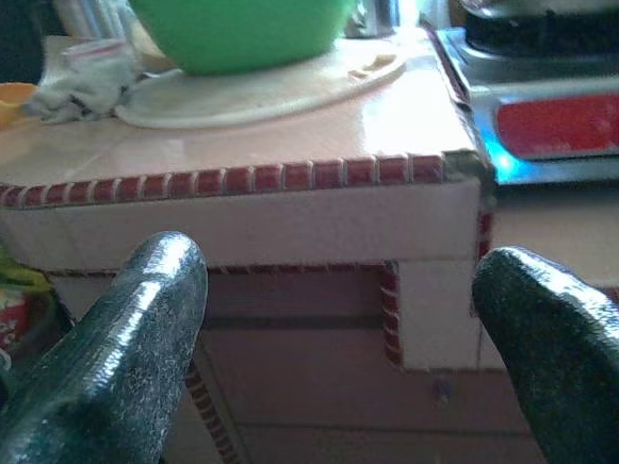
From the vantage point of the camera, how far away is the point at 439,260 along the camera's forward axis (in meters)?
0.283

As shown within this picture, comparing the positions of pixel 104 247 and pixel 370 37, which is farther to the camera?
pixel 370 37

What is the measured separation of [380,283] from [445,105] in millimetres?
148

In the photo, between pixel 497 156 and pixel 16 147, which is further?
pixel 16 147

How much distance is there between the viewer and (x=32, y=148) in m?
0.418

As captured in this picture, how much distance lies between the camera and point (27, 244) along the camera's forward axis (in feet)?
1.112

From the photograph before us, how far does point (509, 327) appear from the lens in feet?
0.280

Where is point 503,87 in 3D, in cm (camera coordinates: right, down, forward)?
(16.9, -12.6, 37.6)

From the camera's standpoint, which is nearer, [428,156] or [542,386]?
[542,386]

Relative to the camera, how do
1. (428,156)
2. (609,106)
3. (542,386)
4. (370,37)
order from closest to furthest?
(542,386), (428,156), (609,106), (370,37)

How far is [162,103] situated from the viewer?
43.8cm

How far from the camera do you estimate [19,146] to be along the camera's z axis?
0.432 meters

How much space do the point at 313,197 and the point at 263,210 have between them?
0.116 ft

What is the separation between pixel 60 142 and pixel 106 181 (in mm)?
155

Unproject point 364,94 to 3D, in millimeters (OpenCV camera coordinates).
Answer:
(51, -127, 399)

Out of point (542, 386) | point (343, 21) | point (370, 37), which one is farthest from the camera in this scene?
point (370, 37)

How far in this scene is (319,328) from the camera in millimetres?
419

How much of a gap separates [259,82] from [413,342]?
0.291m

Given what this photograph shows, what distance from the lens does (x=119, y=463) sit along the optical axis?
0.060 meters

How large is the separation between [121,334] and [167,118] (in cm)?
36.8

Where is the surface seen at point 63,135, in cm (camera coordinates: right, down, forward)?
(-24.8, -9.7, 43.9)

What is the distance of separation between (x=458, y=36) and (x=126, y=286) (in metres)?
0.607

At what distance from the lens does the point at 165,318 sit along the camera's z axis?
0.245ft
